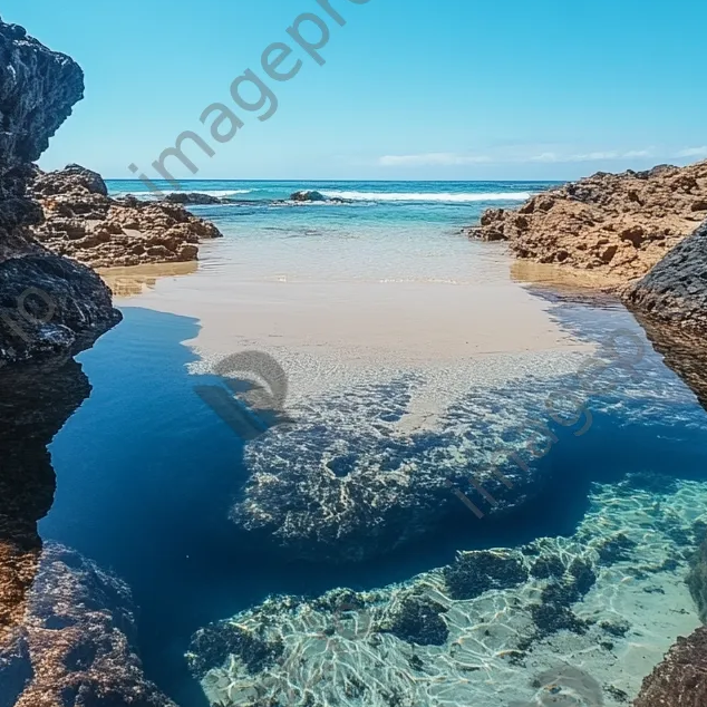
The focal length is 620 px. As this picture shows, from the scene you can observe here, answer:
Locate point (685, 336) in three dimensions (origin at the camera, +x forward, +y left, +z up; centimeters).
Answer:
(1082, -594, 33)

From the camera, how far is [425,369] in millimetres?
8805

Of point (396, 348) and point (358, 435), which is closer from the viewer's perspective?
point (358, 435)

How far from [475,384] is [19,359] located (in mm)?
6479

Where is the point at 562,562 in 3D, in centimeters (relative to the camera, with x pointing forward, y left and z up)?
(496, -168, -165)

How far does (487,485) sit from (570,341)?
207 inches

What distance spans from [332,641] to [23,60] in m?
11.9

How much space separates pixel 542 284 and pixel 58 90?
487 inches

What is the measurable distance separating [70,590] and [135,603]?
446mm

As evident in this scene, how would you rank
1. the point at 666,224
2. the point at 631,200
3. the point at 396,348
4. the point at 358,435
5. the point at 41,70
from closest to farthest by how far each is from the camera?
1. the point at 358,435
2. the point at 396,348
3. the point at 41,70
4. the point at 666,224
5. the point at 631,200

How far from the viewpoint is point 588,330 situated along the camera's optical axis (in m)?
11.1

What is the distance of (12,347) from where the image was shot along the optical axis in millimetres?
9022

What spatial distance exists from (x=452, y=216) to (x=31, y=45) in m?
35.7

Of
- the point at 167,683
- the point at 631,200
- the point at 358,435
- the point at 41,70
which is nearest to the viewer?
the point at 167,683

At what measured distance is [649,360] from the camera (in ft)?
30.9

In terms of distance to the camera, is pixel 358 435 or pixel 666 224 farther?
pixel 666 224

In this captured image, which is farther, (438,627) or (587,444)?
(587,444)

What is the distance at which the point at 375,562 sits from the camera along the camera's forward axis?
498 centimetres

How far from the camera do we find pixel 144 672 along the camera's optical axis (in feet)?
12.6

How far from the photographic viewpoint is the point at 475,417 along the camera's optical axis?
7192 mm

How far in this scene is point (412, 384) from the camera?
8197mm

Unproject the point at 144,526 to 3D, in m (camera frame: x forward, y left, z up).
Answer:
(5.30, 1.74, -1.44)

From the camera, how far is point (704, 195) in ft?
73.1
